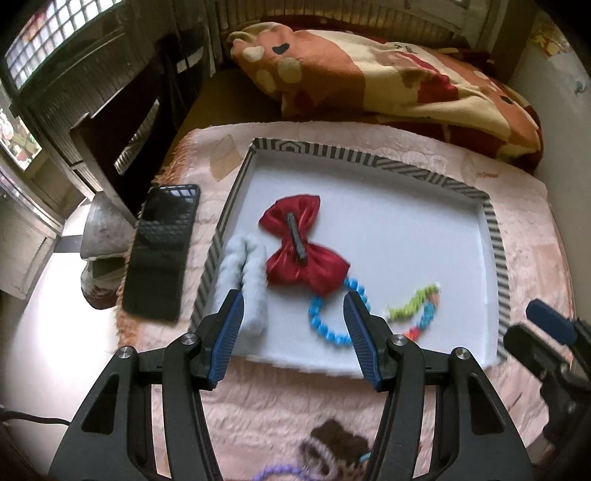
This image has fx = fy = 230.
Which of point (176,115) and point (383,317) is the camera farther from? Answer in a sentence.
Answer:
Looking at point (176,115) and point (383,317), the one further back is point (176,115).
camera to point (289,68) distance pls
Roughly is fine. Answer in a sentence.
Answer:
The distance from the camera to point (289,68) is 0.22 meters.
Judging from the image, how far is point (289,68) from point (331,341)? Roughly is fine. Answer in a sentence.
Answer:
Measured in 3D, the distance from point (289,68) to point (331,341) is 0.30 meters.
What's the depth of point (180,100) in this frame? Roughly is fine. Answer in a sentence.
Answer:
Point (180,100) appears at a camera distance of 0.47 meters.
